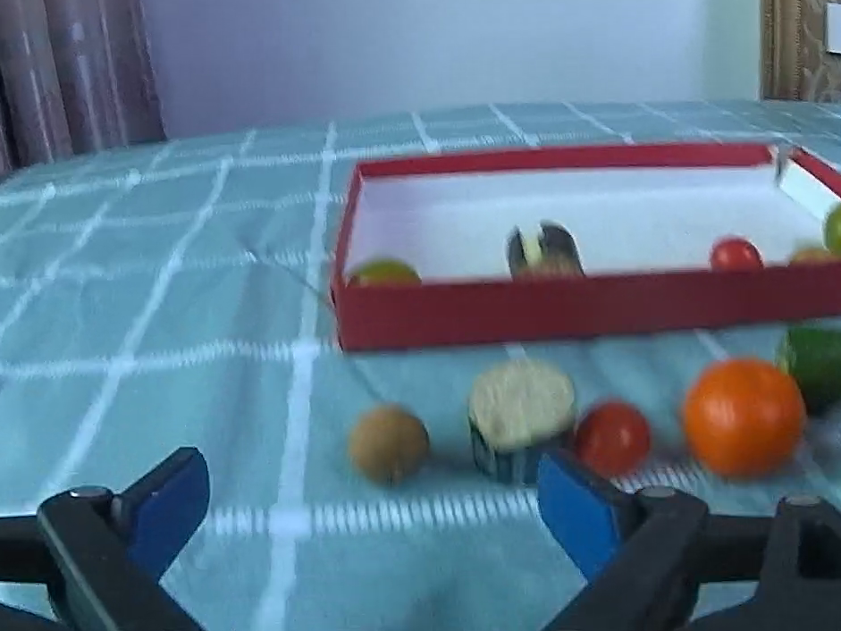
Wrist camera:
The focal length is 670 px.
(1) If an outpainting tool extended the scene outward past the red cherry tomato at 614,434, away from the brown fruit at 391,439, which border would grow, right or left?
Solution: right
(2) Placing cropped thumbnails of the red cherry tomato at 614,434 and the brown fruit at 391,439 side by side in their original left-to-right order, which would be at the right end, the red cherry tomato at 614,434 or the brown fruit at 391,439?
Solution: the red cherry tomato
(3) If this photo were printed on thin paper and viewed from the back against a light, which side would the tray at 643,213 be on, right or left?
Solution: left
